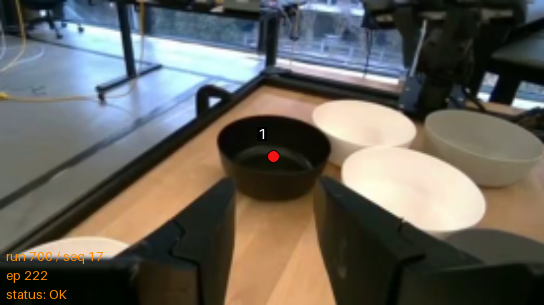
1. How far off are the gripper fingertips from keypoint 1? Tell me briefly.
Keypoint 1 sits 44 cm from the gripper's fingertips.
